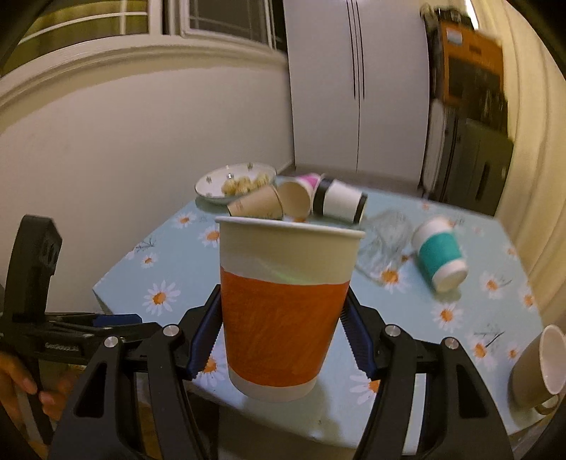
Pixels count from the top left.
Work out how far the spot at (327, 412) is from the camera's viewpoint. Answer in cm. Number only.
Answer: 15.2
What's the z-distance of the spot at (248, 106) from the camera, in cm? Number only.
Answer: 103.7
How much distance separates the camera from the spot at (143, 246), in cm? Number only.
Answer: 38.0
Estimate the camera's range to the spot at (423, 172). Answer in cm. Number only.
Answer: 129.5
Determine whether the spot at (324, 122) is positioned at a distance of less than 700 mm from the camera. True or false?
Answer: false
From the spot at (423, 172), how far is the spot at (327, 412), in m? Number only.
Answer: 1.648
